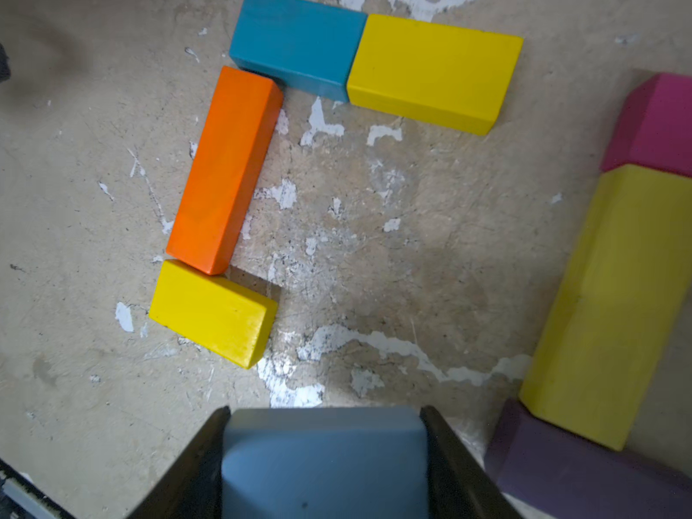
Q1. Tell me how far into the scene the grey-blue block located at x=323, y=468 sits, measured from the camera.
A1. 3.3 inches.

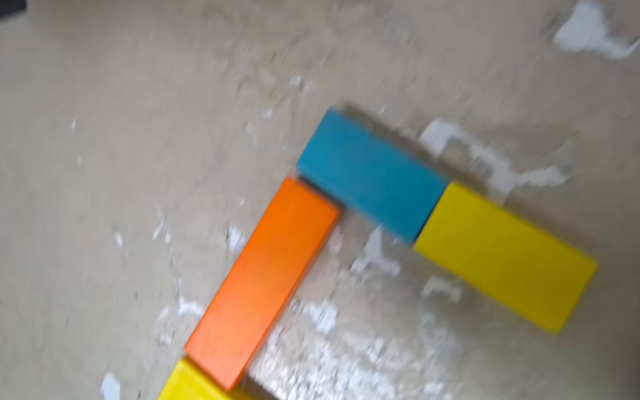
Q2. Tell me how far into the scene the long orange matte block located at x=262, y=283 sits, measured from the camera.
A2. 7.1 inches.

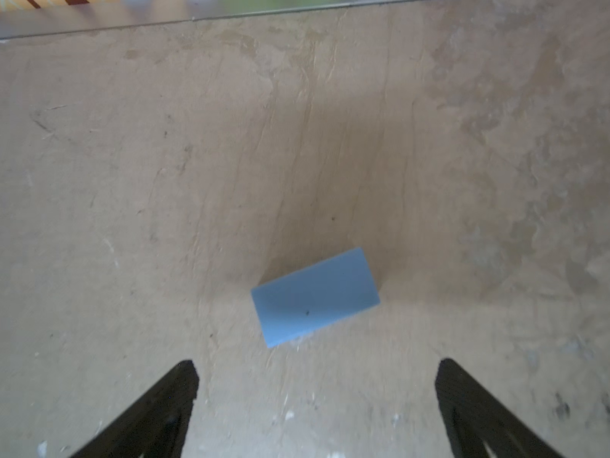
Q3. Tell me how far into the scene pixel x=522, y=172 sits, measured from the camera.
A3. 5.7 inches.

